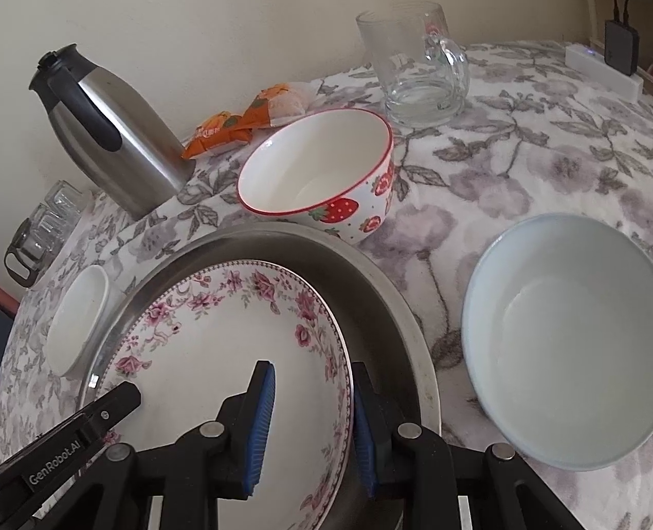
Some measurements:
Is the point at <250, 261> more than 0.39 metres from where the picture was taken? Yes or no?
no
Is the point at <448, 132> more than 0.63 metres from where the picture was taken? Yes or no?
no
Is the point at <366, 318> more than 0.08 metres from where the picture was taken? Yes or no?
yes
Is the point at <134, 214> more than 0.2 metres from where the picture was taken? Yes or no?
yes
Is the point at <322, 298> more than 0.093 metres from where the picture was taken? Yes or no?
yes
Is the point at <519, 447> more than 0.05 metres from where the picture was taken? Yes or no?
yes
